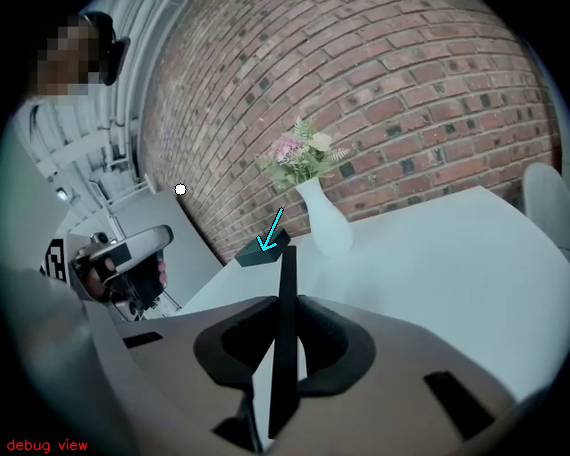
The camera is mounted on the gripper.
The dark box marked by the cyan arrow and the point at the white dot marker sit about 108 centimetres from each other.
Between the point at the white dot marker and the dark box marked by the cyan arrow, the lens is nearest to the dark box marked by the cyan arrow.
